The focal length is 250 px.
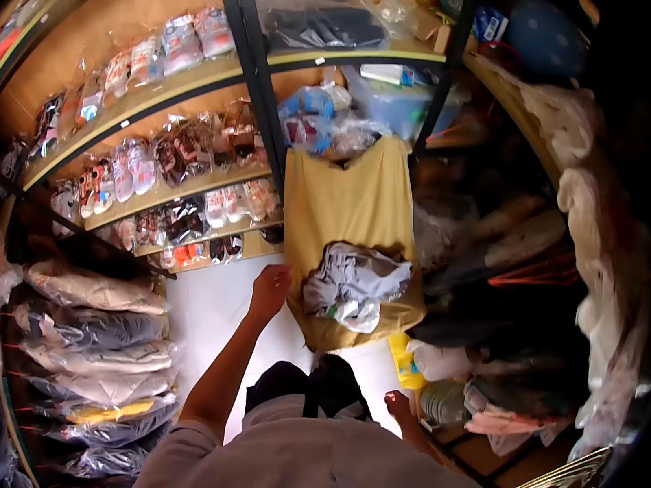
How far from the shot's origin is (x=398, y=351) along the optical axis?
49.54 inches

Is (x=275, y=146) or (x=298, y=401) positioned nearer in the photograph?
(x=298, y=401)

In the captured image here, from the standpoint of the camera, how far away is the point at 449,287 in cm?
100.1

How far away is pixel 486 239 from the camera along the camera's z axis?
2.652 feet

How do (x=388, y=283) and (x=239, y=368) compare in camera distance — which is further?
(x=388, y=283)

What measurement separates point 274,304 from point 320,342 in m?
0.575

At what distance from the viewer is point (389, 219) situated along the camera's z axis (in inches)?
37.56

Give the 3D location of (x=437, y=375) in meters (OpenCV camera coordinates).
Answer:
(0.579, 0.652, 1.042)

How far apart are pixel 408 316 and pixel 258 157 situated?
809mm

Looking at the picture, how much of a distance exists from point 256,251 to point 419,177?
3.299 ft

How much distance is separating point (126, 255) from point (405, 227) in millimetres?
1400

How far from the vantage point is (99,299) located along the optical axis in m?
0.650

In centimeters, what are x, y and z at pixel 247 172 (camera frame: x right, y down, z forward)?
(-23.8, -22.4, 72.2)

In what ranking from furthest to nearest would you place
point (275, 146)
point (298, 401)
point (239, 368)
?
point (275, 146) → point (298, 401) → point (239, 368)

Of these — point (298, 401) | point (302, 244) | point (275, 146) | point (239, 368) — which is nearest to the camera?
point (239, 368)

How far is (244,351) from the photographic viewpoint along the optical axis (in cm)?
39.1

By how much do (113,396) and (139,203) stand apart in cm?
75.7

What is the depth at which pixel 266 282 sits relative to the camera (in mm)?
473

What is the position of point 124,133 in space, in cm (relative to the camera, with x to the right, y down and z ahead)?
(-81.9, -47.4, 70.6)

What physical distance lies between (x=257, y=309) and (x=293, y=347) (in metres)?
1.069

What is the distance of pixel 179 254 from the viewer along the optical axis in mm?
1389

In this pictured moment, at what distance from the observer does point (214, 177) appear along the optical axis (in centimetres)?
71.1
